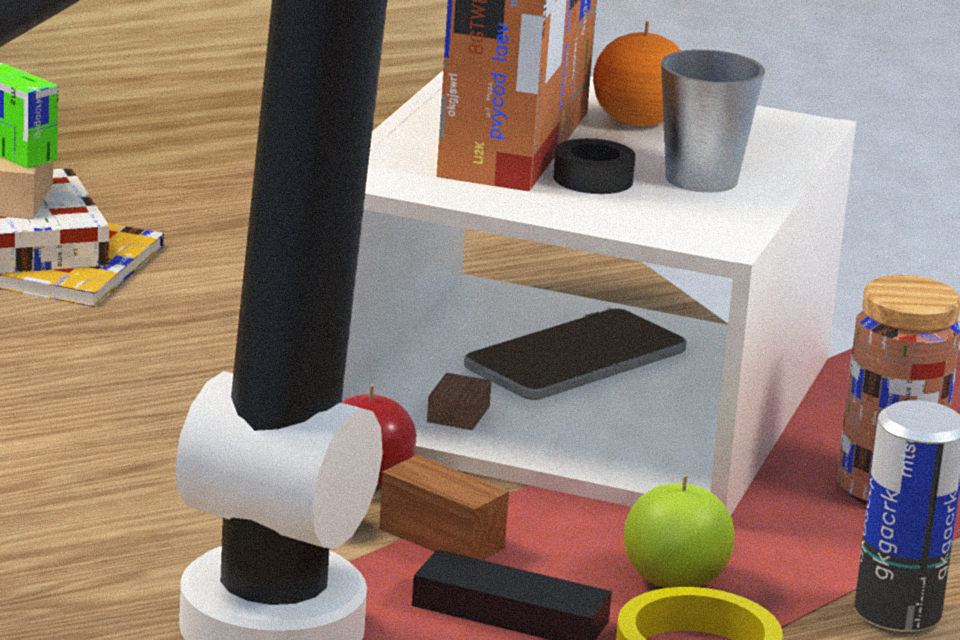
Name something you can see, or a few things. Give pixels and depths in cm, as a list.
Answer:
- block (459,401): 209.7 cm
- can (909,517): 187.4 cm

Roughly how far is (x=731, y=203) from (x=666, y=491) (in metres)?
0.222

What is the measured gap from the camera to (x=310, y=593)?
182.3 cm

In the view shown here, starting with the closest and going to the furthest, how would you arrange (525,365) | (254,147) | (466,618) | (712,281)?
(466,618) < (525,365) < (254,147) < (712,281)

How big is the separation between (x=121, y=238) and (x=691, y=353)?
0.444m

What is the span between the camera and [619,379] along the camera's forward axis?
7.198 feet

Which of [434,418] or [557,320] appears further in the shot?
[557,320]

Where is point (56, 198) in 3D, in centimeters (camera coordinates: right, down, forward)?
(-31.3, -9.0, 234.8)

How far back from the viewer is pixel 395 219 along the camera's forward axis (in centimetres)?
217.2

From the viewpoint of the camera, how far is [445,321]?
2.267 meters

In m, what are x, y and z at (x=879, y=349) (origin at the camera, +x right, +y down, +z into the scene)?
(0.254, 0.019, 2.018)

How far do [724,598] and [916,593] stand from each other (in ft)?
0.380

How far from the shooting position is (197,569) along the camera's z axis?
184.9cm

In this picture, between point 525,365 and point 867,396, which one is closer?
point 867,396

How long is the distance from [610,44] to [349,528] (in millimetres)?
488

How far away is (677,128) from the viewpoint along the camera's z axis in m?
2.049

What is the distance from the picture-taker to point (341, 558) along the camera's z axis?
1873 mm

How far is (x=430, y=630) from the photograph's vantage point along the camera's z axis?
1.873 metres
